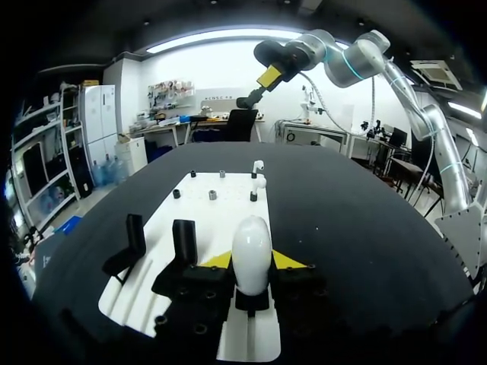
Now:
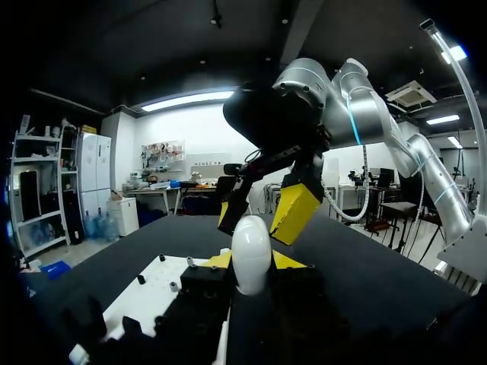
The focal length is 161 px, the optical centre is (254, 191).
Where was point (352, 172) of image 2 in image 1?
[365, 123]
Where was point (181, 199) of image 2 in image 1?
[191, 133]
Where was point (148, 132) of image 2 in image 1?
[154, 73]
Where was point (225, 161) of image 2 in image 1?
[237, 95]
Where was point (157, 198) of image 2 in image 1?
[165, 135]
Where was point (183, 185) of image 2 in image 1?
[192, 120]
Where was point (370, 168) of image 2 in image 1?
[384, 124]
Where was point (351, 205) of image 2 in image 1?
[360, 155]
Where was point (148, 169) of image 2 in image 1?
[155, 108]
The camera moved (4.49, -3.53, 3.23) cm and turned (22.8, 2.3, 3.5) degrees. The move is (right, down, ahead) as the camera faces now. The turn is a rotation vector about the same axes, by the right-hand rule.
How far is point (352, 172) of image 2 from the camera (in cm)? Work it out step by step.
In image 1: (365, 123)
Lens distortion: too large to triangulate
Depth by eye ≈ 265.5 cm
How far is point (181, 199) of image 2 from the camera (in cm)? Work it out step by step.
In image 1: (191, 133)
Lens distortion: too large to triangulate
Depth by eye ≈ 261.0 cm
